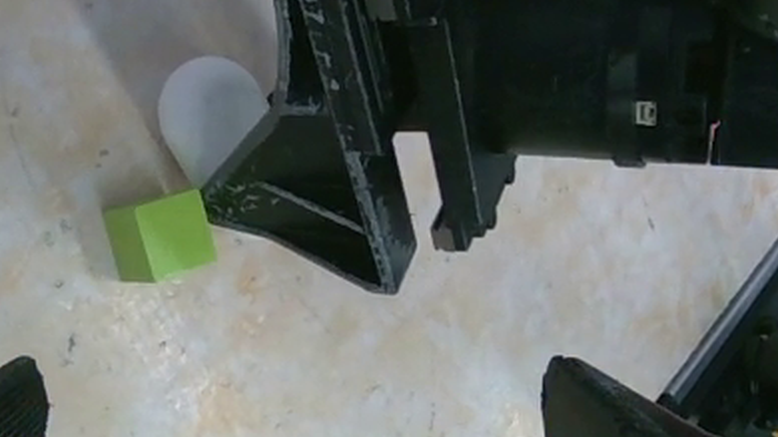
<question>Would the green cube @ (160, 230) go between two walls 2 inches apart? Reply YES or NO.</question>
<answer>YES</answer>
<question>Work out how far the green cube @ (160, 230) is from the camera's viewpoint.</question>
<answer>10.9 inches</answer>
